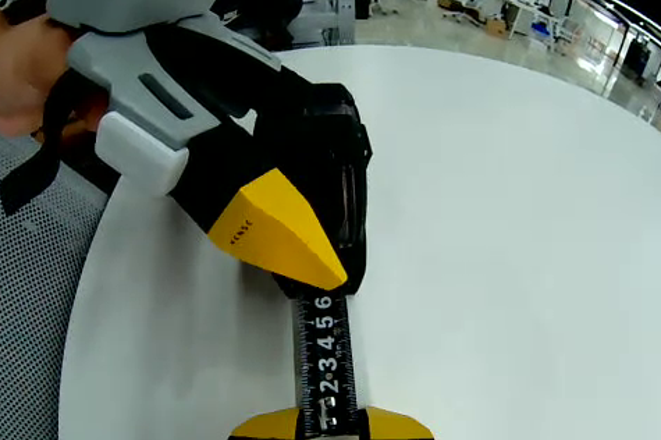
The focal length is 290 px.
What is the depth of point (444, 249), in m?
0.164
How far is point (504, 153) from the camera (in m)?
0.209
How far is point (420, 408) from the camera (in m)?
0.123
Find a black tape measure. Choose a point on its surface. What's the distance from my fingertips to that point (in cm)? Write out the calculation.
Where the fingertips would meet: pixel (343, 397), depth ≈ 12.5 cm
Black tape measure: pixel (327, 398), depth ≈ 10.7 cm
Ahead = object depth − fingertip depth = 10.7 − 12.5 = -1.8 cm
Right of the fingertips ≈ -0.7 cm
Down from the fingertips ≈ -0.8 cm
Total distance = √(ahead² + right² + down²) = √((-1.8)² + (-0.7)² + (-0.8)²) = 2.1 cm
